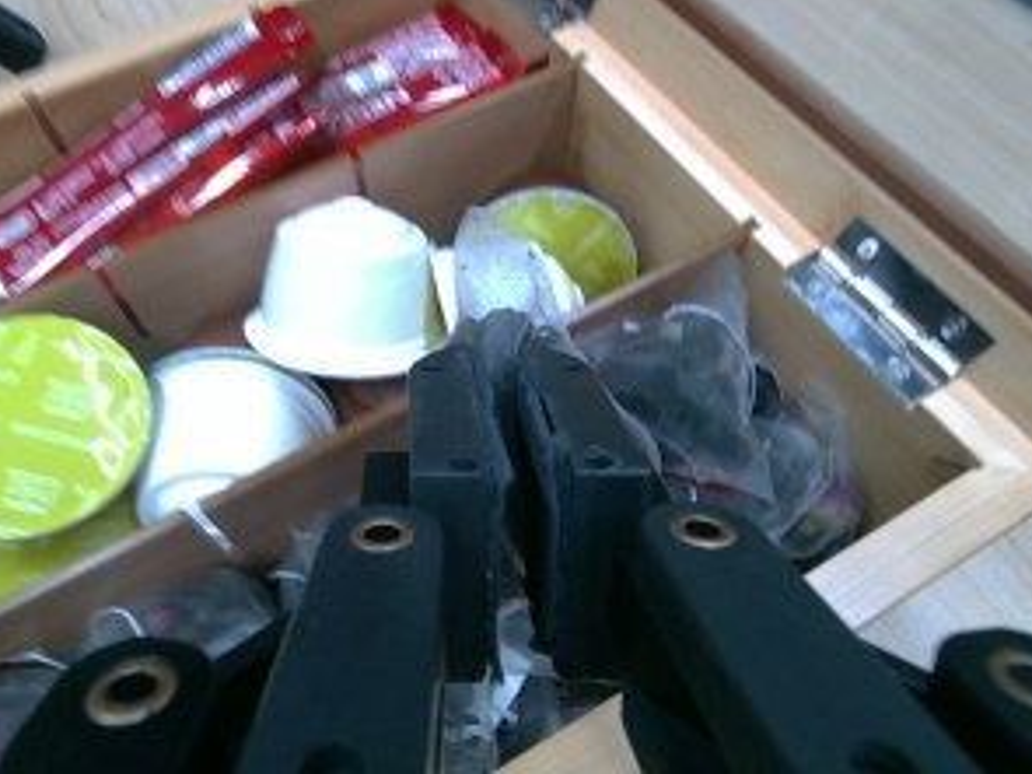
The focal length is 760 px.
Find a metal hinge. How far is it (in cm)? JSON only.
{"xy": [911, 334], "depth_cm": 16.0}
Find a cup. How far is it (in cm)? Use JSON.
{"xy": [344, 320], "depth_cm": 17.8}
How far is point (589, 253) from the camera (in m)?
0.208
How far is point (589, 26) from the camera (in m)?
0.215
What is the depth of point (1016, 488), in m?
0.142
